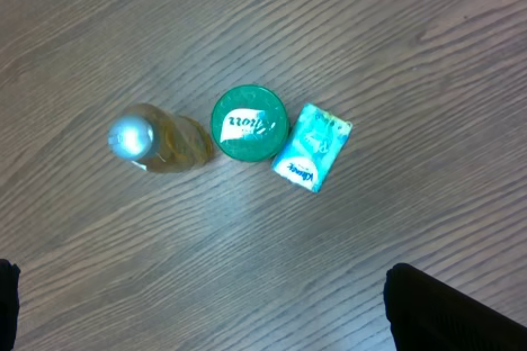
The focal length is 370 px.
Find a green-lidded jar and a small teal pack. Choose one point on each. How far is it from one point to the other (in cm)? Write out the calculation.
Green-lidded jar: pixel (250, 119), depth ≈ 29.7 cm
Small teal pack: pixel (305, 159), depth ≈ 34.7 cm
Gap across the image ≈ 6.7 cm
Depth gap = 34.7 − 29.7 = 5.0 cm
Distance = √(gap across the image² + depth gap²) = √(6.7² + 5.0²) = 8.4 cm
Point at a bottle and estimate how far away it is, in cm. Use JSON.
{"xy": [158, 138], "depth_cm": 24.0}
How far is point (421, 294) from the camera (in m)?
0.080
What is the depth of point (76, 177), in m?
0.423
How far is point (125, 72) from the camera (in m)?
0.413
